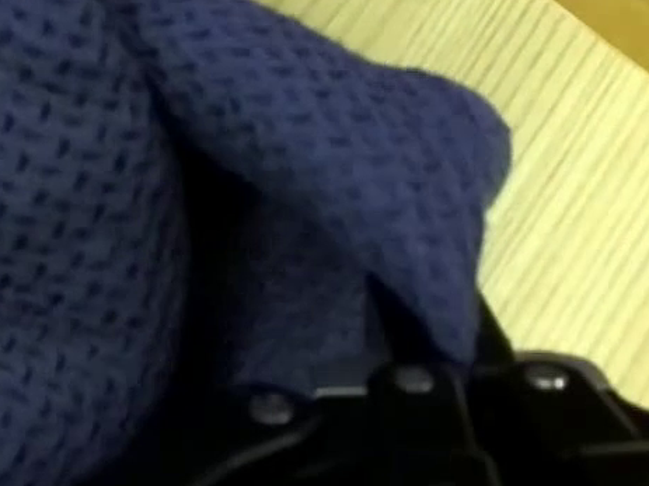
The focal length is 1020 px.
- From where this photo was taken, how far away is point (454, 275)?
1. 31.0 cm
2. 9.5 cm
3. 14.1 cm
4. 20.9 cm
- 3.
- Between point (80, 280) and point (569, 306), which is at greater depth?
1. point (569, 306)
2. point (80, 280)
- 1.
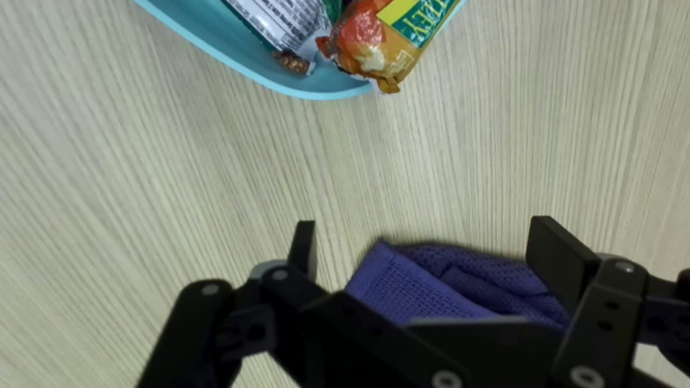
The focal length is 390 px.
- From where this photo was taken, how far away is point (32, 263)?
1. 13.4 cm
2. 25.2 cm
- 2.
- Between point (585, 143) and point (26, 152), which is at greater depth?
1. point (26, 152)
2. point (585, 143)
- 2.
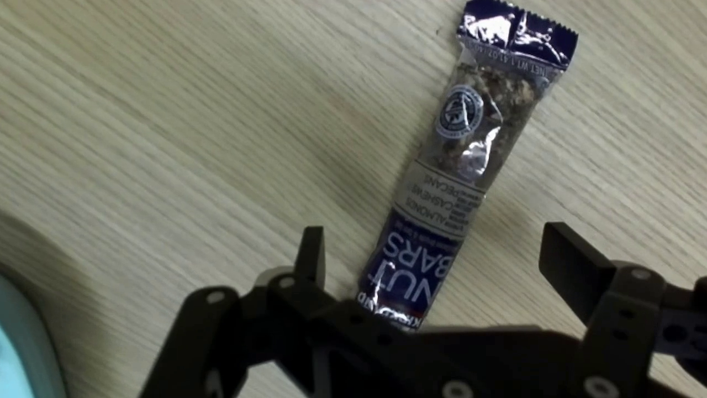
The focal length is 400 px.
- From where this photo was taken, how far away is point (94, 234)?
1. 19.4 cm
2. 32.2 cm
- 1.
- Between point (202, 61) and point (393, 362), which is at greater depth?
1. point (202, 61)
2. point (393, 362)
- 1.
